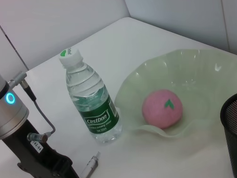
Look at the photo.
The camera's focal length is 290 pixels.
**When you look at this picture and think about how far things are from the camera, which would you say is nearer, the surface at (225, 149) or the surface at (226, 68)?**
The surface at (225, 149) is closer.

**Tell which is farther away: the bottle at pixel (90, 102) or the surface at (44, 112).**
the surface at (44, 112)

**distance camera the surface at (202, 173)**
It's about 398 millimeters away.

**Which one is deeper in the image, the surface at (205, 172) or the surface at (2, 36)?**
The surface at (2, 36), it's more distant.

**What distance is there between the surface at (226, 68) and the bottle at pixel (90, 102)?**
Estimated: 240 millimeters.

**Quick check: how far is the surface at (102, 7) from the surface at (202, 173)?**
Somewhere around 655 millimeters.

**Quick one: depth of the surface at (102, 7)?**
I'd say 909 millimeters.

